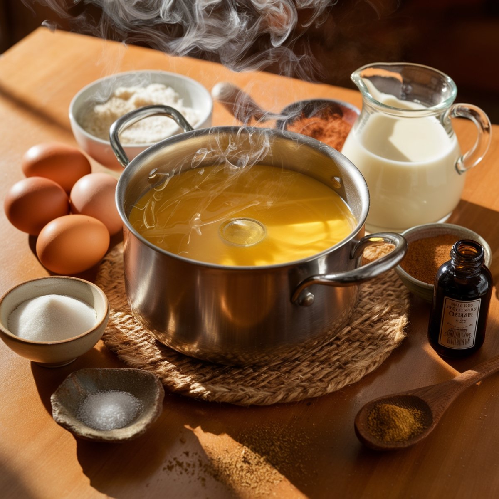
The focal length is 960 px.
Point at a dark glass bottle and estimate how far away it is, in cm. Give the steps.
Pixel: (460, 302)
Opposite edges: (452, 356), (470, 240)
Span in the image = √((470 − 452)² + (356 − 240)²) = 117 px
Physical span ≈ 9.2 cm
Distance = focal length × physical span / span in the image = 960 × 9.2 / 117 = 75.5 cm
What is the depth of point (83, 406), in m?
0.712
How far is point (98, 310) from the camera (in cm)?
76.3
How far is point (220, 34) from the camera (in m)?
0.946
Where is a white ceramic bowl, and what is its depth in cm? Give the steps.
Pixel: (131, 79)
Opposite edges: (71, 127), (204, 87)
Span in the image = √((204 − 71)² + (127 − 87)²) = 139 px
Physical span ≈ 14.5 cm
Distance = focal length × physical span / span in the image = 960 × 14.5 / 139 = 100.1 cm
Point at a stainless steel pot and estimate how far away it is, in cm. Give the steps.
Pixel: (243, 291)
Opposite edges: (117, 184), (349, 313)
Span in the image = √((349 − 117)² + (313 − 184)²) = 265 px
Physical span ≈ 20.0 cm
Distance = focal length × physical span / span in the image = 960 × 20.0 / 265 = 72.5 cm
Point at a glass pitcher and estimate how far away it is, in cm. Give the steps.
Pixel: (411, 144)
Opposite edges: (406, 64), (416, 224)
Span in the image = √((416 − 406)² + (224 − 64)²) = 160 px
Physical span ≈ 14.7 cm
Distance = focal length × physical span / span in the image = 960 × 14.7 / 160 = 88.2 cm
